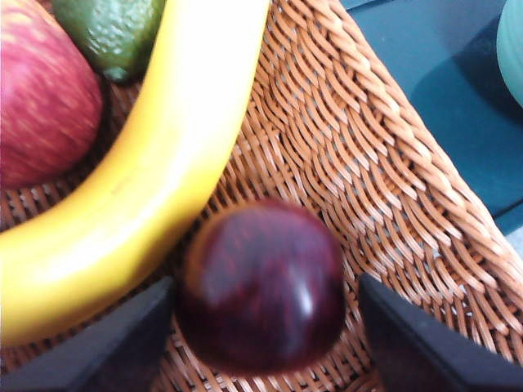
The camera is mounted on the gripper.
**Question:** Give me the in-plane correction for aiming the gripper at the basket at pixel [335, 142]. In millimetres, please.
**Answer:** The move is 28 millimetres right and 37 millimetres up.

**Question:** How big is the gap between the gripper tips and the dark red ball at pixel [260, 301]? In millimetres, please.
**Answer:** 15 millimetres.

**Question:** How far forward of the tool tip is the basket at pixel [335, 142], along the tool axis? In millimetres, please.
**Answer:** Looks like 52 millimetres.

